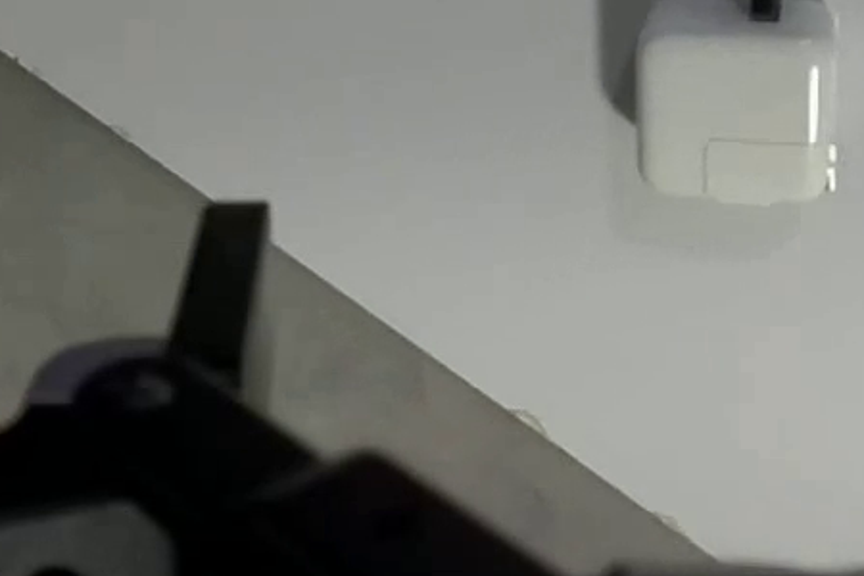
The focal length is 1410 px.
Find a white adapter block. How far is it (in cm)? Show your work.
Location: (738, 73)
Edges: (735, 0), (735, 202)
Size in pixels = 202 − 0 = 202 px
Physical size ≈ 4.8 cm
Distance = focal length × physical size ÷ size in pixels = 1410 × 4.8 ÷ 202 = 33.5 cm
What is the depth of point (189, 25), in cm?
40.4
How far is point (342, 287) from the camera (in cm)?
42.9
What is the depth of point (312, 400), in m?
0.457
